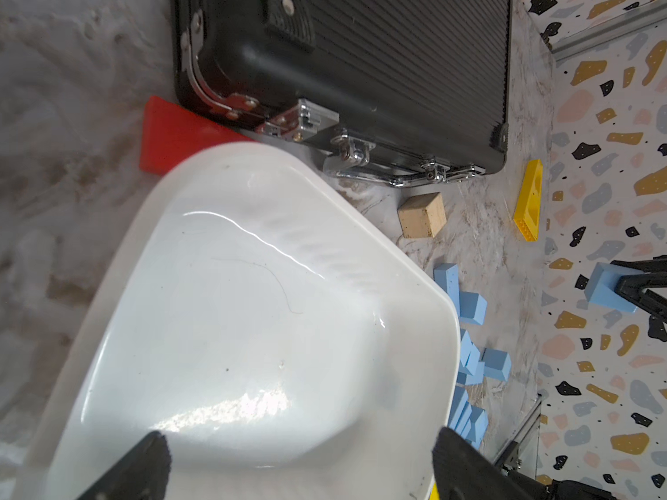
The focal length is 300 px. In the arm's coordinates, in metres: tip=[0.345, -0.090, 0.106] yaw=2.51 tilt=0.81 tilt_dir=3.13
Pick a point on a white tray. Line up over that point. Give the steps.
White tray: at (269, 336)
Where the gripper would land: (197, 368)
Offset right in the image ≈ 0.047 m
Offset up in the image ≈ 0.009 m
Image right, in the arm's axes = (cos(yaw), sin(yaw)) = (cos(2.51), sin(2.51)) = (-0.807, 0.590)
Image up, in the arm's axes = (-sin(yaw), cos(yaw)) = (-0.590, -0.807)
Move = offset right × image right + offset up × image up = 0.047 × (-0.807, 0.590) + 0.009 × (-0.590, -0.807) = (-0.043, 0.020) m
New position = tip + move = (0.345, -0.090) + (-0.043, 0.020) = (0.302, -0.070) m
Length of the move = √((-0.043)² + 0.020²) = 0.047 m
Already lined up (within 0.02 m)? 0.047 ≥ 0.02, so no
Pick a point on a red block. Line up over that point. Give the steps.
Red block: at (180, 133)
Where the gripper would land: (197, 368)
Offset right in the image ≈ -0.012 m
Offset up in the image ≈ 0.109 m
Image right, in the arm's axes = (cos(yaw), sin(yaw)) = (cos(2.51), sin(2.51)) = (-0.807, 0.590)
Image up, in the arm's axes = (-sin(yaw), cos(yaw)) = (-0.590, -0.807)
Move = offset right × image right + offset up × image up = -0.012 × (-0.807, 0.590) + 0.109 × (-0.590, -0.807) = (-0.055, -0.095) m
New position = tip + move = (0.345, -0.090) + (-0.055, -0.095) = (0.290, -0.185) m
Length of the move = √((-0.055)² + (-0.095)²) = 0.110 m
Already lined up (within 0.02 m)? 0.110 ≥ 0.02, so no
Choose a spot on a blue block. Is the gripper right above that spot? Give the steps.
Blue block: at (605, 277)
Where the gripper would land: (197, 368)
Offset right in the image ≈ 0.317 m
Offset up in the image ≈ 0.039 m
Image right, in the arm's axes = (cos(yaw), sin(yaw)) = (cos(2.51), sin(2.51)) = (-0.807, 0.590)
Image up, in the arm's axes = (-sin(yaw), cos(yaw)) = (-0.590, -0.807)
Move = offset right × image right + offset up × image up = 0.317 × (-0.807, 0.590) + 0.039 × (-0.590, -0.807) = (-0.279, 0.156) m
New position = tip + move = (0.345, -0.090) + (-0.279, 0.156) = (0.066, 0.066) m
Length of the move = √((-0.279)² + 0.156²) = 0.320 m
Lined up (within 0.02 m)? 0.320 ≥ 0.02, so no
